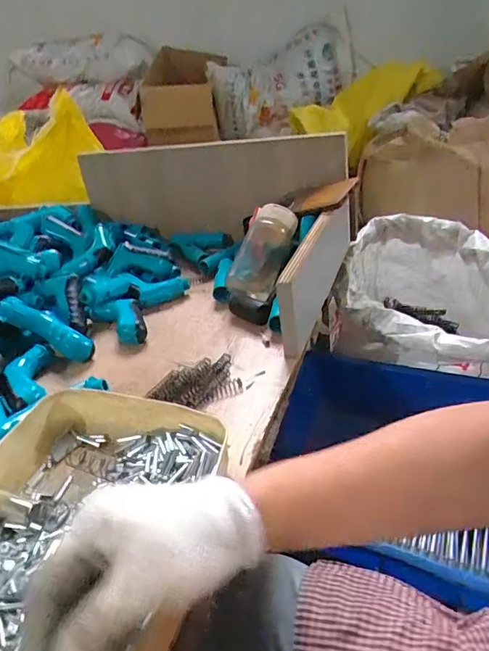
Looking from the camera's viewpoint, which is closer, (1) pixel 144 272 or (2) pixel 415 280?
(1) pixel 144 272

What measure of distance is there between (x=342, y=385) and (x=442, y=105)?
1.772 metres

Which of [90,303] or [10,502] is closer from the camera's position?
[10,502]

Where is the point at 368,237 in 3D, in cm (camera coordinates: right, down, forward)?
(25.4, -18.0, 99.6)

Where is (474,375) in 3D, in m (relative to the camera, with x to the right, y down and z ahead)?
(0.340, 0.074, 0.724)

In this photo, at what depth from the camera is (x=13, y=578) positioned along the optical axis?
1.230 feet

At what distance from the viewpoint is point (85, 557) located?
0.248m

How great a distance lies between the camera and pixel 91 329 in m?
0.775

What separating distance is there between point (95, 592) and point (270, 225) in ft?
1.992

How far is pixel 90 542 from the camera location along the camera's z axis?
0.251 m

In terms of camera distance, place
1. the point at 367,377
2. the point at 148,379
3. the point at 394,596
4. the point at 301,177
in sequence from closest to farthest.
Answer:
the point at 394,596, the point at 148,379, the point at 367,377, the point at 301,177

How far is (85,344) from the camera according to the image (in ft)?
2.229

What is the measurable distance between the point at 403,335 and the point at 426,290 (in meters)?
0.382

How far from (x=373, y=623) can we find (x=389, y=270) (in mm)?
763

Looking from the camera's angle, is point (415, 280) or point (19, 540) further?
point (415, 280)

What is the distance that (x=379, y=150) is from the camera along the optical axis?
1850mm

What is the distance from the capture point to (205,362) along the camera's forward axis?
622 millimetres

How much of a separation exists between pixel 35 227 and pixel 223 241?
0.373 metres

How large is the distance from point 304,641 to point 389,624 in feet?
0.274

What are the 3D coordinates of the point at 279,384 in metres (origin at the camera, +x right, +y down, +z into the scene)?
(0.042, 0.070, 0.582)

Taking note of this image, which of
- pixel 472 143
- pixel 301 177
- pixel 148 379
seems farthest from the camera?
pixel 472 143

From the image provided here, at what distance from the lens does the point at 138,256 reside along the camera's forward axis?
33.28 inches

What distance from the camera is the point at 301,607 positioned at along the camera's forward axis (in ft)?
1.601
